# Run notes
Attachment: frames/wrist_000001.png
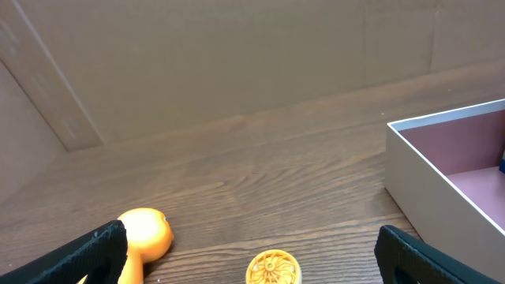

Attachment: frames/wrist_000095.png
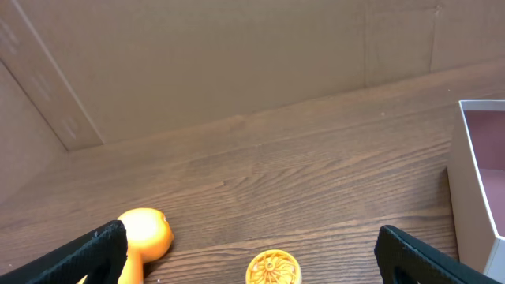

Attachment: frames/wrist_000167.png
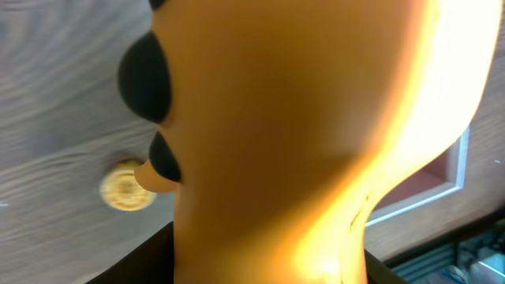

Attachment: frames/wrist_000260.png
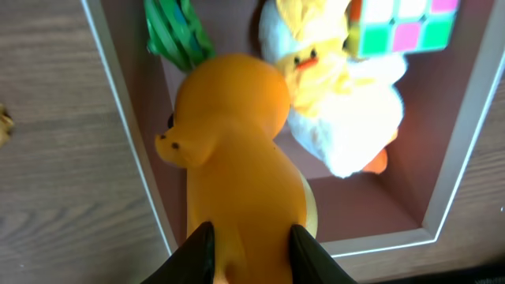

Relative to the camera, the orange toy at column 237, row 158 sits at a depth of 9.4 centimetres.
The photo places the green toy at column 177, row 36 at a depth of 14.6 centimetres.
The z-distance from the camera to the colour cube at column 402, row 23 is 14.6 centimetres.
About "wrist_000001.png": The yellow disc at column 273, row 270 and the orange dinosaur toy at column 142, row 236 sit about 14.6 centimetres from each other.
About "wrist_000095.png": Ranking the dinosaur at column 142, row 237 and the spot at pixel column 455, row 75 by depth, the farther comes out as the spot at pixel column 455, row 75.
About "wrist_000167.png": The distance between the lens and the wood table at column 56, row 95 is 24.6 centimetres.
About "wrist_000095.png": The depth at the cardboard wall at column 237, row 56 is 54.7 centimetres.
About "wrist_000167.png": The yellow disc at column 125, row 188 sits 27.0 centimetres from the camera.
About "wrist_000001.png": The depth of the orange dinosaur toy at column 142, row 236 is 27.6 centimetres.
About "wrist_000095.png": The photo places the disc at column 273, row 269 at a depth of 23.5 centimetres.
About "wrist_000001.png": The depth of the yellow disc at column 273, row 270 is 23.5 centimetres.
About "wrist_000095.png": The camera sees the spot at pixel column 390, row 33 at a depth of 53.2 centimetres.
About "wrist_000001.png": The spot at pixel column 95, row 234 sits 7.9 centimetres from the camera.
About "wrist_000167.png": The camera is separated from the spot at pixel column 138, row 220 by 31.3 centimetres.
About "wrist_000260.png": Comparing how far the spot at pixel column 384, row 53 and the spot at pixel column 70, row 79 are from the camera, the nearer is the spot at pixel column 384, row 53.
